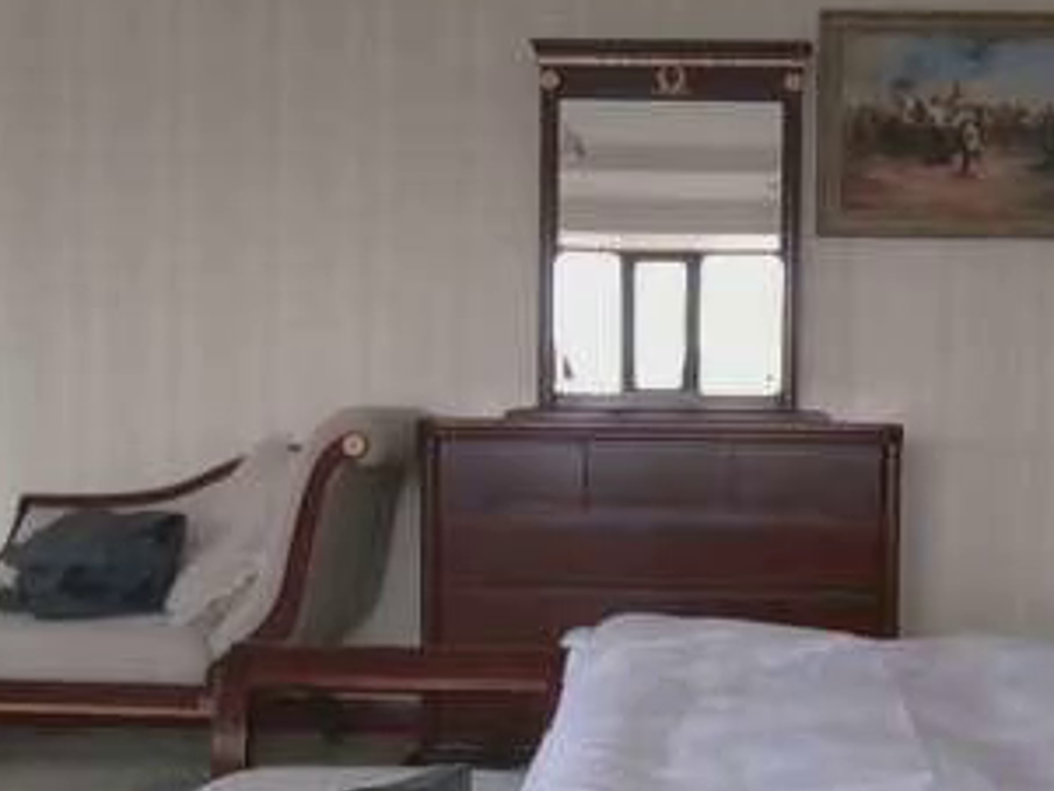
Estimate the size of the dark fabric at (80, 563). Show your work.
Actual size ≈ 40.8 cm
Endpoints: (1, 563), (176, 563)
Size in pixels = 176 - 1 = 175 px
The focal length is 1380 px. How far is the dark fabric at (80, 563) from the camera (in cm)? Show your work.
Distance = focal length * actual size / size in pixels = 1380 * 40.8 / 175 = 321.7 cm
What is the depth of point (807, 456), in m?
3.307
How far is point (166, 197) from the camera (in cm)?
373.7
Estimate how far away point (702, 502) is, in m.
3.308
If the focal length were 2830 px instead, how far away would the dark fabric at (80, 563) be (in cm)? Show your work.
Distance = focal length * actual size / size in pixels = 2830 * 40.8 / 175 = 659.8 cm
